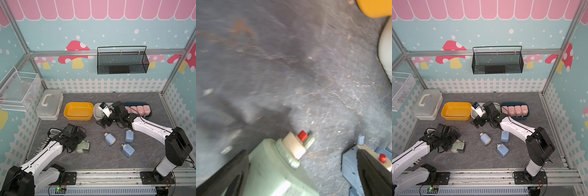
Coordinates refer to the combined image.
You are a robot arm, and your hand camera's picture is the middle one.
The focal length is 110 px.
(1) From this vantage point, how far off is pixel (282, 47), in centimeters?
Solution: 11.4 cm
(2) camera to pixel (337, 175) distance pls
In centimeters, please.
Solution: 23.8 cm
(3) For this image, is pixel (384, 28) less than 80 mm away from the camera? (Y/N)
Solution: N
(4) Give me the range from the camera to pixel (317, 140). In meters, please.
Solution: 0.177 m
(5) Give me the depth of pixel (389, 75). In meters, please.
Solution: 0.199 m
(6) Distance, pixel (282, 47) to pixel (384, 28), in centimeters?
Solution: 17.9 cm
